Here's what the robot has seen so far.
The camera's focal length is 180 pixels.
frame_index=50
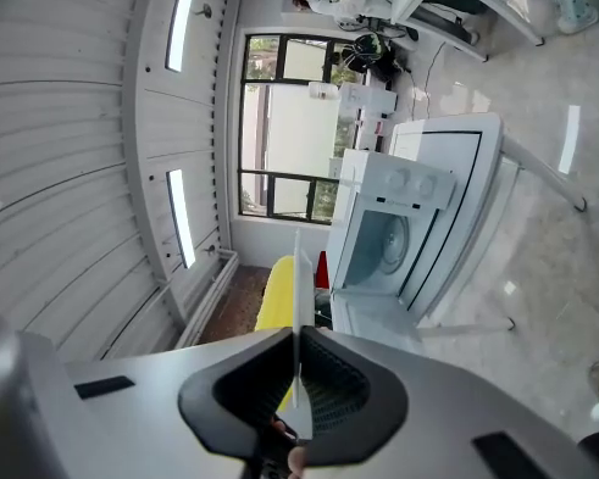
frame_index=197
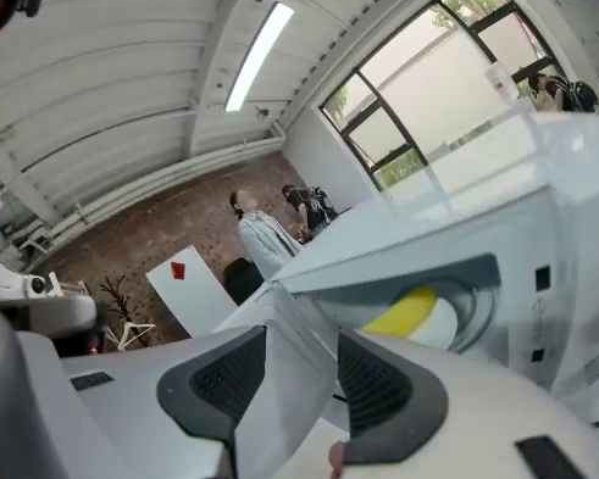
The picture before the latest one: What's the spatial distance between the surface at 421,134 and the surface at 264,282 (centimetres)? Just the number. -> 340
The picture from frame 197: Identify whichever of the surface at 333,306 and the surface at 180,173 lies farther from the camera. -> surface at 180,173
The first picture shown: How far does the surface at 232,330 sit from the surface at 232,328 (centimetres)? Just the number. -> 4
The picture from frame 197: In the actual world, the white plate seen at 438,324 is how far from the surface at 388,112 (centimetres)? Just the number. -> 298
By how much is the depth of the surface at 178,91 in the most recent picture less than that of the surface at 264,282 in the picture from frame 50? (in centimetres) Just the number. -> 217
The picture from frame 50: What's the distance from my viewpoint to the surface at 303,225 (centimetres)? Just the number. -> 340
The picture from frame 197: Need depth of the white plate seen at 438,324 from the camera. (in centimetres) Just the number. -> 23
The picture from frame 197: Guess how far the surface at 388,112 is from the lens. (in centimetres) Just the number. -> 219
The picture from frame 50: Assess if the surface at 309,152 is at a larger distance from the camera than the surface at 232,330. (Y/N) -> Y
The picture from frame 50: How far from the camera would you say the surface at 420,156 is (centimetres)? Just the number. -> 52
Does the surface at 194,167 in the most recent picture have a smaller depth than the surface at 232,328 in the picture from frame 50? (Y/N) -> Y
